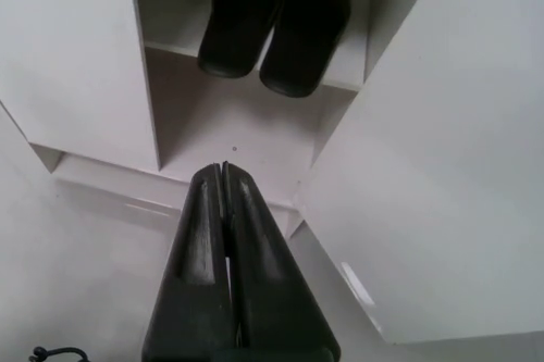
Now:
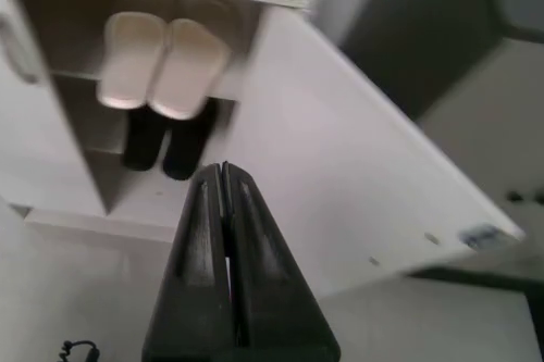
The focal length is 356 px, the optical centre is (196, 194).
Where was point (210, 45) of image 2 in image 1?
out of view
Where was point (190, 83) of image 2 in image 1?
out of view
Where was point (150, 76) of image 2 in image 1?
out of view
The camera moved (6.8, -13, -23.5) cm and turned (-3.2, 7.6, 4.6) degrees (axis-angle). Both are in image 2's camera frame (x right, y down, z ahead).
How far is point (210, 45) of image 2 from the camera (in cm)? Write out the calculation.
Match in image 1: out of view, so can't triangulate
Estimated depth ≈ 55.4 cm
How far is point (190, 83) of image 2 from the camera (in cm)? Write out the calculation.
Match in image 1: out of view, so can't triangulate
Estimated depth ≈ 54.3 cm
